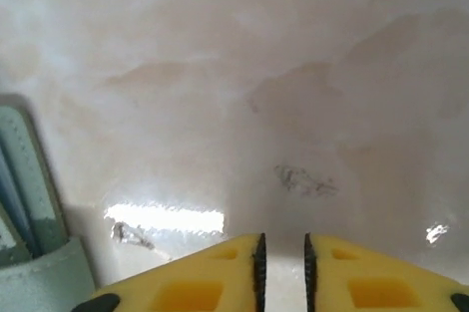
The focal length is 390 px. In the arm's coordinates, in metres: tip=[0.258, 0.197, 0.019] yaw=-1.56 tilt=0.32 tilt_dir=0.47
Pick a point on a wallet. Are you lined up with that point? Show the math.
Wallet: at (27, 270)
Where the gripper would land: (292, 229)
Error right in the image: about -0.065 m
Error up in the image: about -0.007 m
Image right, in the arm's axes = (cos(yaw), sin(yaw)) = (cos(-1.56), sin(-1.56)) = (0.011, -1.000)
Image up, in the arm's axes = (-sin(yaw), cos(yaw)) = (1.000, 0.011)
Move = error right * image right + error up * image up = -0.065 * (0.011, -1.000) + (-0.007) * (1.000, 0.011) = (-0.008, 0.065) m
Goal = tip + move = (0.258, 0.197) + (-0.008, 0.065) = (0.250, 0.262) m
Length of the move = sqrt((-0.008)^2 + 0.065^2) = 0.065 m
Lined up (within 0.02 m)? 0.065 >= 0.02, so no
